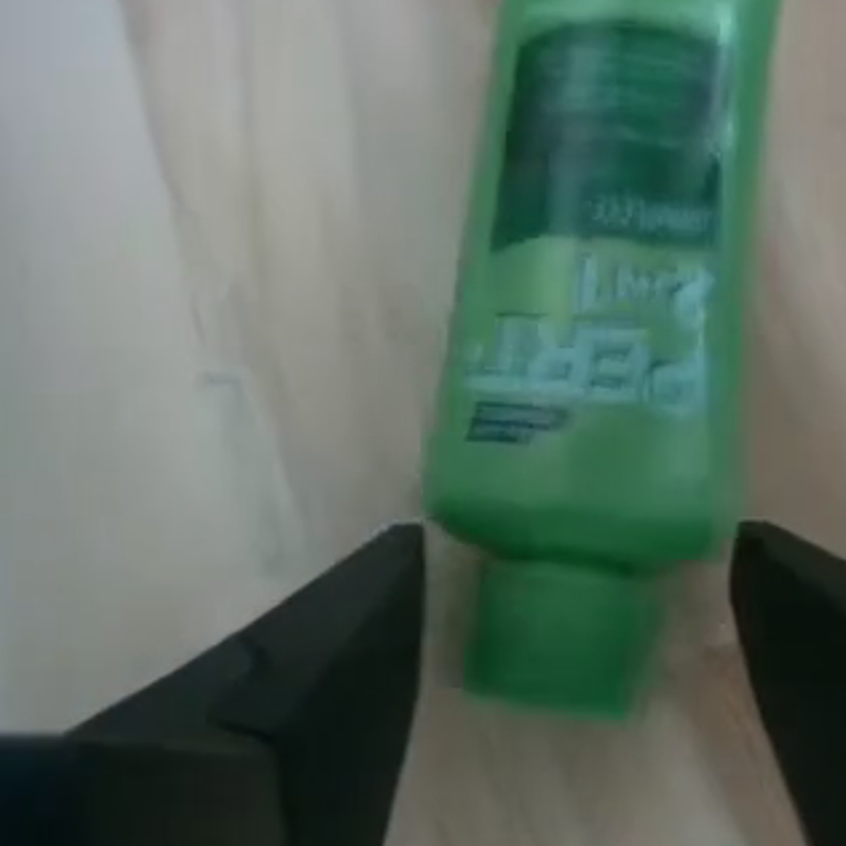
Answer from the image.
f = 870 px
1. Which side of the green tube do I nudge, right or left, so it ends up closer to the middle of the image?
right
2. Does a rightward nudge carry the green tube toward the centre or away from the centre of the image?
away from the centre
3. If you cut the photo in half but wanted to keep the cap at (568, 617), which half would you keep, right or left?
right
